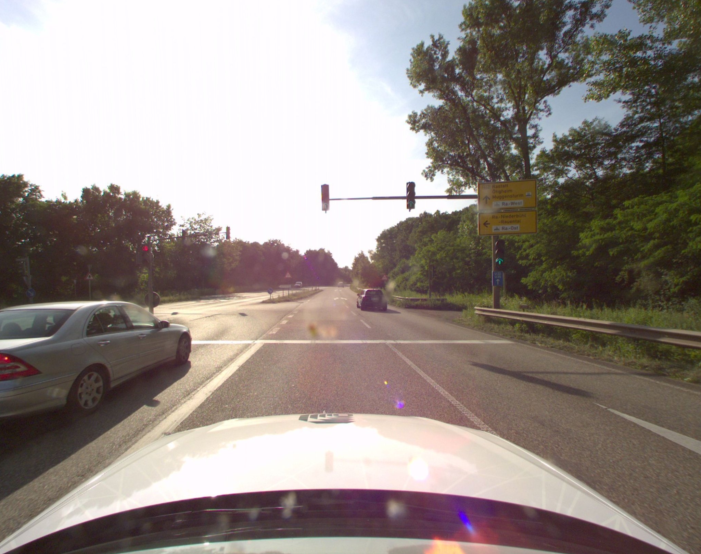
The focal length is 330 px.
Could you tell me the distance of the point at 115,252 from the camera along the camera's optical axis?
4171cm

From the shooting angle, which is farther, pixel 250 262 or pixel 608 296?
pixel 250 262

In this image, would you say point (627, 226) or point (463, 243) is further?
point (463, 243)

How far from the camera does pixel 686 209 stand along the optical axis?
53.9 ft

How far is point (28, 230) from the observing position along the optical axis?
31859mm

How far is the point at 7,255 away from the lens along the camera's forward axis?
1319 inches

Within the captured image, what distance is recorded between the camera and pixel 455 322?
1516cm

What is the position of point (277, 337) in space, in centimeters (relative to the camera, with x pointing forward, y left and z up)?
(1002, 229, -184)

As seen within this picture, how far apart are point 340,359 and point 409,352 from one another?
186 centimetres

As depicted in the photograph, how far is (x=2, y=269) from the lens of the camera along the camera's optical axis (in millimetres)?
32911

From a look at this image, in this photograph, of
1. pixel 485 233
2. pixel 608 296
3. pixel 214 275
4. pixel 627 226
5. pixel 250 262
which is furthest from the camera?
pixel 250 262

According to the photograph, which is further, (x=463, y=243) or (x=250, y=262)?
(x=250, y=262)

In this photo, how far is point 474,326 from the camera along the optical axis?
1320 centimetres

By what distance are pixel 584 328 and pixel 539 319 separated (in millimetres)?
1737

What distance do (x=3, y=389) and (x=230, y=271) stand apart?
5961 centimetres

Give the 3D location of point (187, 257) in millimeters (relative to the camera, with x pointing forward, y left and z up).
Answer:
(52954, 27138, 3099)

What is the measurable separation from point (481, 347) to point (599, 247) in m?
21.8

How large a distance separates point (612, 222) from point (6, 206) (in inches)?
2138

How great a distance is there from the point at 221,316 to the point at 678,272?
24045mm

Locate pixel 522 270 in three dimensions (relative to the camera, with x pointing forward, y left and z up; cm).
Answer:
(3315, -1618, 55)

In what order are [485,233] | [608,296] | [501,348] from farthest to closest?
[608,296] > [485,233] > [501,348]

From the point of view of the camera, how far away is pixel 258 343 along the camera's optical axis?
28.8ft

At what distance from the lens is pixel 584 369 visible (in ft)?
21.4
